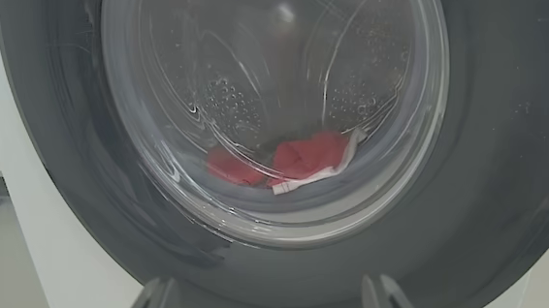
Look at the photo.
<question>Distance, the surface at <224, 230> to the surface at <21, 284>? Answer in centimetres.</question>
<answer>61.2</answer>
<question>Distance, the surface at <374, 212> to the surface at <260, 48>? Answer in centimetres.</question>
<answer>20.6</answer>
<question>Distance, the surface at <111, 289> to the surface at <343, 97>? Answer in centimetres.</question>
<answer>34.4</answer>
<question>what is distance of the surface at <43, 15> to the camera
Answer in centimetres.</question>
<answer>43.0</answer>
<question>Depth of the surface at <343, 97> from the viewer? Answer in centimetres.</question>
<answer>51.8</answer>
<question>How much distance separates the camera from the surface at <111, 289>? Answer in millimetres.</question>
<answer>543</answer>
